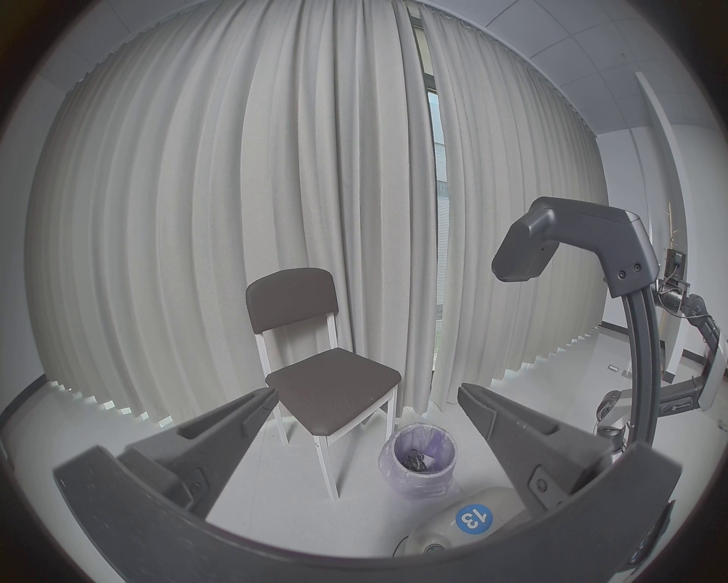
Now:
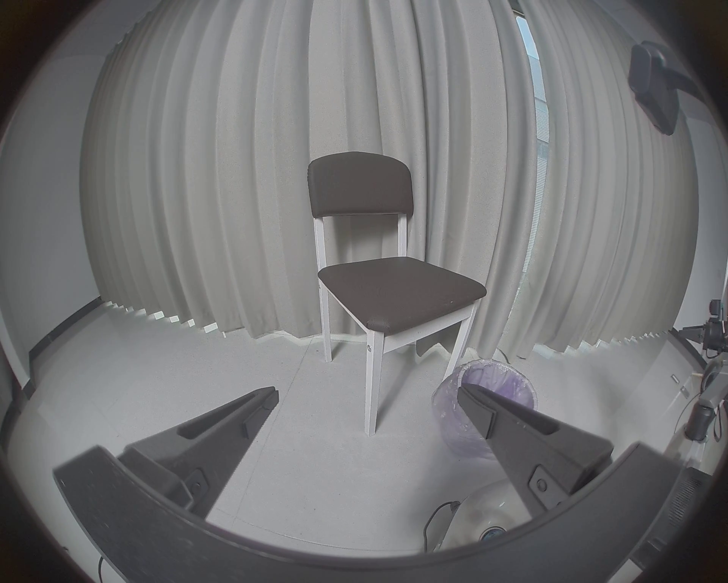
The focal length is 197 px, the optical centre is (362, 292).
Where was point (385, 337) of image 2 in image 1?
[326, 437]
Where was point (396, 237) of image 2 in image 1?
[327, 331]
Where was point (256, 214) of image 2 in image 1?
[200, 319]
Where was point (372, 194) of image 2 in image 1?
[302, 304]
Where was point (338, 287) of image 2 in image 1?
[284, 393]
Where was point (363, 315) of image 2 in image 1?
[307, 424]
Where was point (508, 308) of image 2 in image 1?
[429, 372]
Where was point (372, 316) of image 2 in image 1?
[314, 424]
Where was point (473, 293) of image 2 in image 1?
[393, 381]
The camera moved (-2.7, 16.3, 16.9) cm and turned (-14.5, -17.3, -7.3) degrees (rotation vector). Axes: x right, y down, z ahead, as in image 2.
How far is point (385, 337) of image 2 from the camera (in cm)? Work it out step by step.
Same point in image 1: (326, 437)
Lens distortion: too large to triangulate
Estimated depth ≈ 37.1 cm
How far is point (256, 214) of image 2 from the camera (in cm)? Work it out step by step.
Same point in image 1: (200, 319)
Lens distortion: too large to triangulate
Estimated depth ≈ 73.2 cm
